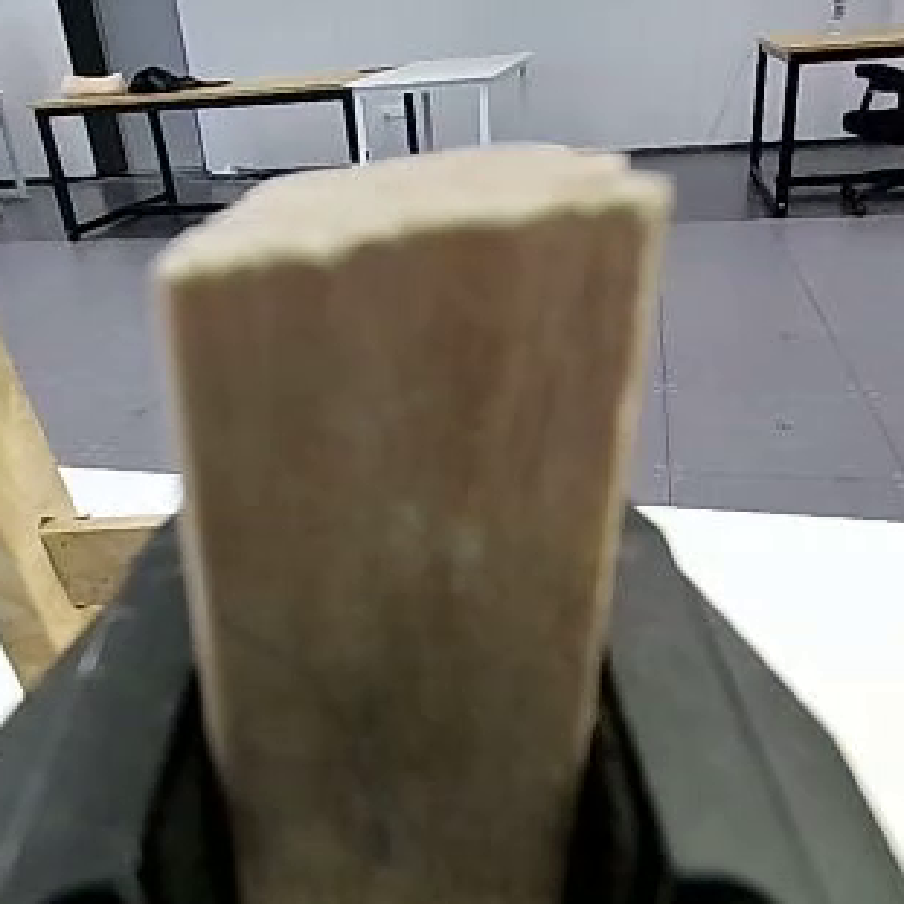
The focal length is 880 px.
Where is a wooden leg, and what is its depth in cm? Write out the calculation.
Position in the image: (440, 667)
Endpoints: (190, 582), (608, 582)
Span in the image = 608 - 190 = 418 px
Real span ≈ 2.7 cm
Distance = focal length * real span / span in the image = 880 * 2.7 / 418 = 5.7 cm
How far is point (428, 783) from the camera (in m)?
0.061
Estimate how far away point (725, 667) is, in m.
0.064
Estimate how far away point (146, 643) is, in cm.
6.6
